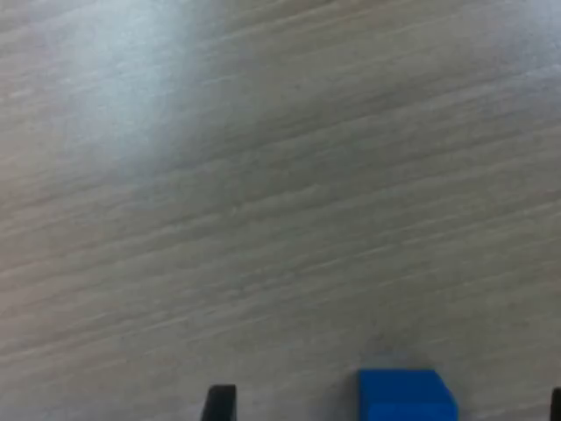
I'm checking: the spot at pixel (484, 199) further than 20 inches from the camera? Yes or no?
no
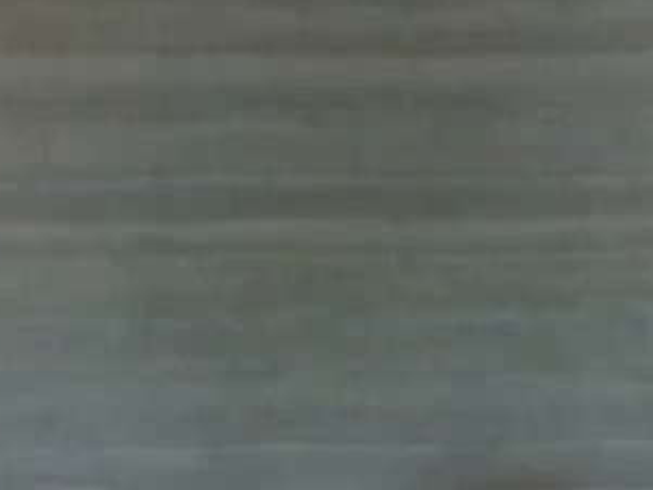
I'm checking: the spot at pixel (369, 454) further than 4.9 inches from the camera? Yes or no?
yes
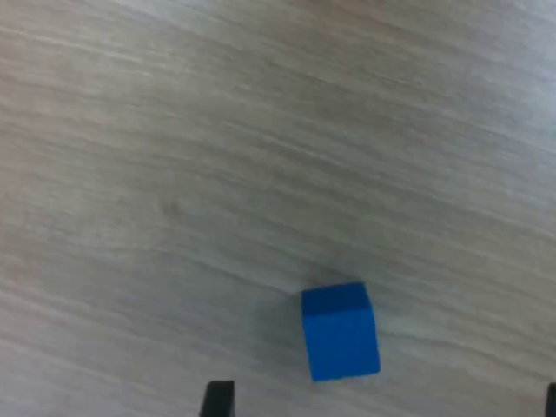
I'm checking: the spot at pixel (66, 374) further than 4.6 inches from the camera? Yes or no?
yes
